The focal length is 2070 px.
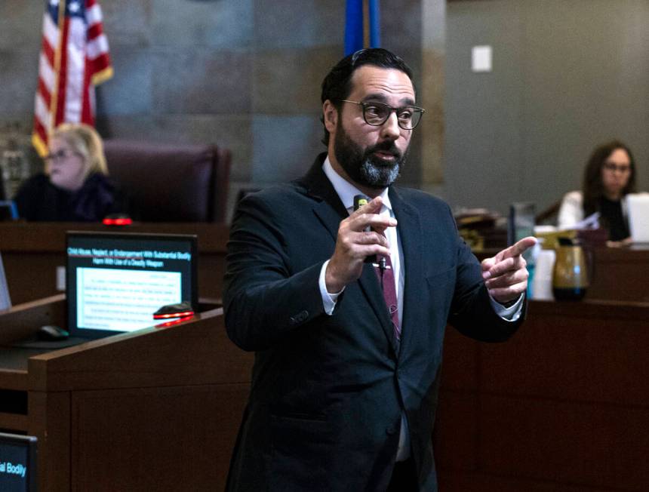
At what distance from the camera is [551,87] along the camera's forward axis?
1540 cm

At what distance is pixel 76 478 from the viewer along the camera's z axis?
14.0 ft

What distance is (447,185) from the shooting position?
15906 millimetres

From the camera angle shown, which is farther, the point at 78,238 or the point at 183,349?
the point at 78,238

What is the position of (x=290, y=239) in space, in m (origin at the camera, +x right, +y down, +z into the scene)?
(-0.06, -0.01, 3.46)

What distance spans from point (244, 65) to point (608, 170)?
348 cm

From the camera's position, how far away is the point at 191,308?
491 cm

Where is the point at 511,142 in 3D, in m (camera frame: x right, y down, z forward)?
(1.41, -0.78, 15.62)

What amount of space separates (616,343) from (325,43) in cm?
750

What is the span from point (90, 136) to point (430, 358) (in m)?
6.79

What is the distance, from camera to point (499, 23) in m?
15.5

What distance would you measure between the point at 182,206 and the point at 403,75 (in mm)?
6692

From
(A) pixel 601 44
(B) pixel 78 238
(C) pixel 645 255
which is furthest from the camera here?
(A) pixel 601 44

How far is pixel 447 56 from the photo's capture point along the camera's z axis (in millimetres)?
15758

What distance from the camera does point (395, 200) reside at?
368cm

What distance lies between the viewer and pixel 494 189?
15.7 meters

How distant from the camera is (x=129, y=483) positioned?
444 cm

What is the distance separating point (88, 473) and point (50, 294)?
428 centimetres

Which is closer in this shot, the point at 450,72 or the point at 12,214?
the point at 12,214

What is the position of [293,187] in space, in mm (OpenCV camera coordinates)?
(-54, -102, 3633)

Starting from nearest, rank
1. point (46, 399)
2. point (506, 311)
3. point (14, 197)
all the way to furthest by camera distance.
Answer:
1. point (506, 311)
2. point (46, 399)
3. point (14, 197)

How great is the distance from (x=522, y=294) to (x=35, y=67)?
10.7 m

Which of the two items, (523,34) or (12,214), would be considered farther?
(523,34)
